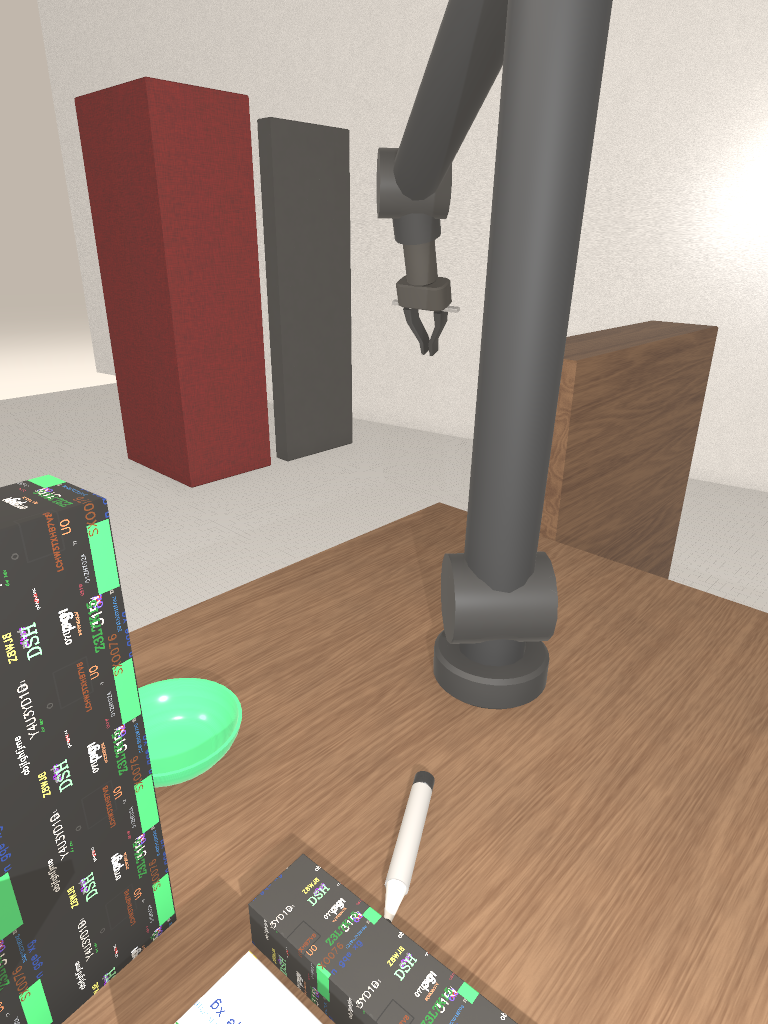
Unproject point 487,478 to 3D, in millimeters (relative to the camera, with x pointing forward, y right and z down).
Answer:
(557, 88, -28)

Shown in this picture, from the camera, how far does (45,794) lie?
329 millimetres

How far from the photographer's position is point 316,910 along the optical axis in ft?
1.309

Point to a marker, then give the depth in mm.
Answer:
(408, 843), 468 mm

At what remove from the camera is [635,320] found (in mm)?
3015

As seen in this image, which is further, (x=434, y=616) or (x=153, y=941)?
(x=434, y=616)

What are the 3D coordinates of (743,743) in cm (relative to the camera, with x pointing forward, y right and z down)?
(58.8, 32.2, 20.8)

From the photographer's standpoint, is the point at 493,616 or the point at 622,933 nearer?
the point at 622,933

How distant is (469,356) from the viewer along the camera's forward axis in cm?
352.3

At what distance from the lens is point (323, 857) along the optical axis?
47.6cm

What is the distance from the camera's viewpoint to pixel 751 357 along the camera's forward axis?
2811 mm

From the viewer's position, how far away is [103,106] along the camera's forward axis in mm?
2563

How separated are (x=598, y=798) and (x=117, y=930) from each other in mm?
360

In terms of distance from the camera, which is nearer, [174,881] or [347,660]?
[174,881]

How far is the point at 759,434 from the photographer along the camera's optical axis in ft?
9.476

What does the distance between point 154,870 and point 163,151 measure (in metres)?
2.657

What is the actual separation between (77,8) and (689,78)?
3.895 m

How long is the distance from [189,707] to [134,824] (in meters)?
0.227
